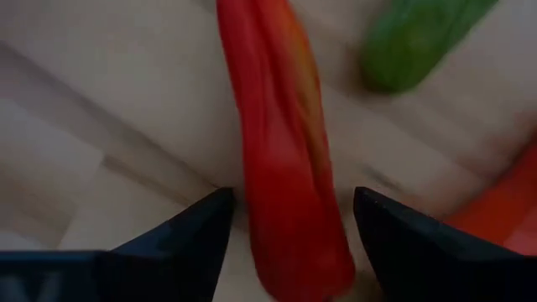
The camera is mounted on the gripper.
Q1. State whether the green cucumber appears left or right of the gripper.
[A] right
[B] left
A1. A

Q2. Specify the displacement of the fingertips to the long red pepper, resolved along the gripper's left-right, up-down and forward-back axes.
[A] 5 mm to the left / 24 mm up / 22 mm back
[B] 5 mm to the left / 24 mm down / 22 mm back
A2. A

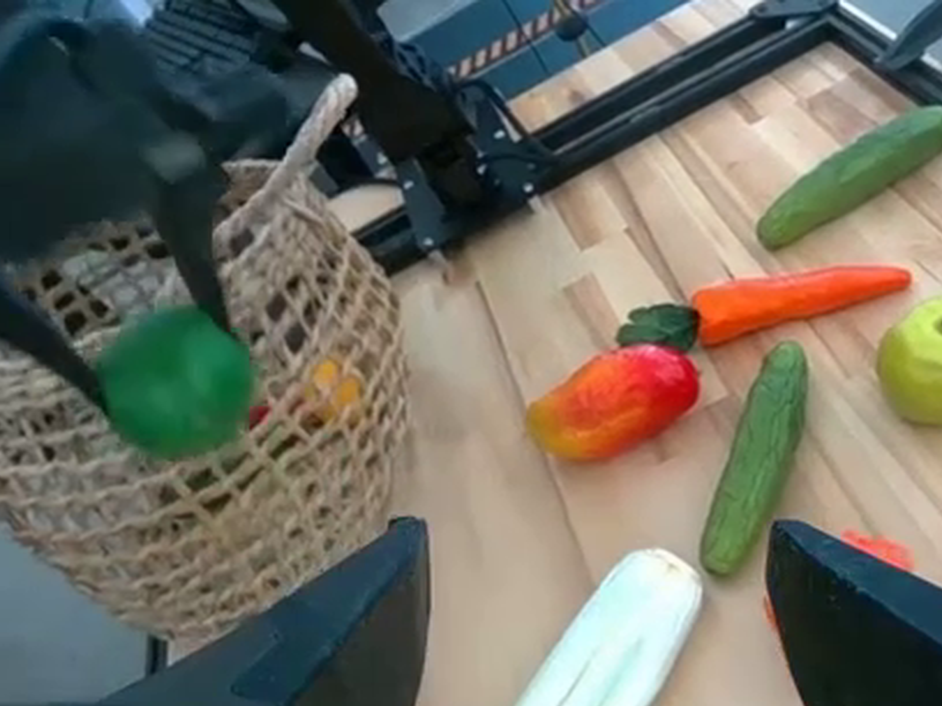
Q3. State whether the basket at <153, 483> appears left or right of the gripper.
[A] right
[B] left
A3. B

